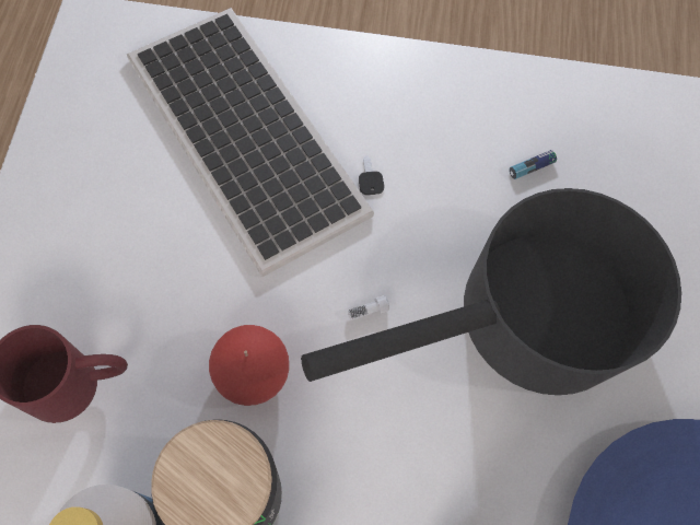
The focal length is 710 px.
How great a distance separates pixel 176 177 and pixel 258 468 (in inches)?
13.88

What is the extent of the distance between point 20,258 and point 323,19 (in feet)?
3.58

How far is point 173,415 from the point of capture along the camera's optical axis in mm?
642

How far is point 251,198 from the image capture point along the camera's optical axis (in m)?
0.71

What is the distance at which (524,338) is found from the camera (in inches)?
26.97

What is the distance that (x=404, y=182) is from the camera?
0.75 meters

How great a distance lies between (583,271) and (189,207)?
40.1 cm

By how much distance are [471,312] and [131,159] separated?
39.0cm

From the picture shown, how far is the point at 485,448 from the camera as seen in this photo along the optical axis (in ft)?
2.12

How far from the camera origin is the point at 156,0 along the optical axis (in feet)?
5.23

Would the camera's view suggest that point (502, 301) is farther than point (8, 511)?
Yes

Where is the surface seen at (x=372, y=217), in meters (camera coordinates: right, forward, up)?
(0.023, 0.727, 0.046)

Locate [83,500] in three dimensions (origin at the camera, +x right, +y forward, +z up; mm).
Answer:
(-173, 458, -154)

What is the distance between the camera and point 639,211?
0.75 m

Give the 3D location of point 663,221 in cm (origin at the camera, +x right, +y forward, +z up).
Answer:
(32.5, 74.7, 4.3)

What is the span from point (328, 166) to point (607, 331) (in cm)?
31.9

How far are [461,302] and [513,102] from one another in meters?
0.25

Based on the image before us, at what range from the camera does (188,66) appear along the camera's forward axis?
0.77 metres

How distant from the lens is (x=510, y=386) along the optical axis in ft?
2.20
